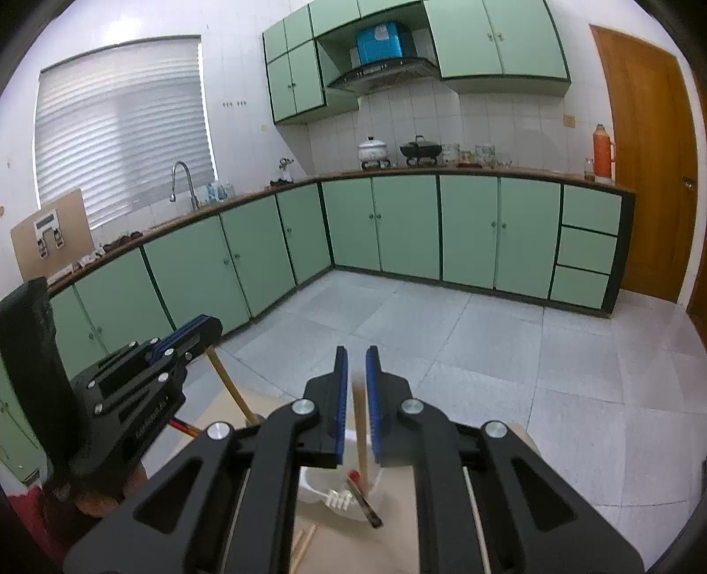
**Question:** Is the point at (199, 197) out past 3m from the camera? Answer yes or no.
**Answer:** No

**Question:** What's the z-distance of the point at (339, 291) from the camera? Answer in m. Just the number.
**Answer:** 1.92

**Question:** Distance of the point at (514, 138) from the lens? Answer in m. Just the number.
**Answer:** 1.42

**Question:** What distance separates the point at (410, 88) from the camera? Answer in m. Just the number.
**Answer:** 1.65

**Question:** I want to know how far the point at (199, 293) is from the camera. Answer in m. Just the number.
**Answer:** 1.33

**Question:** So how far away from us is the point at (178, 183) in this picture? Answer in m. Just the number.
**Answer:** 1.52

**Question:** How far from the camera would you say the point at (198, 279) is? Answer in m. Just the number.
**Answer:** 1.32

